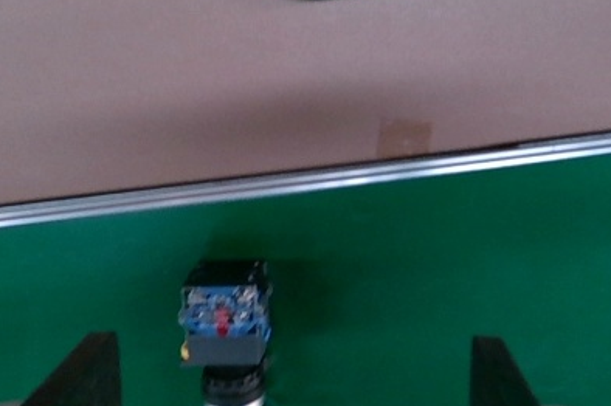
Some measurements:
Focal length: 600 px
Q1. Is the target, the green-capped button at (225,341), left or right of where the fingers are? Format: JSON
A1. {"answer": "left"}

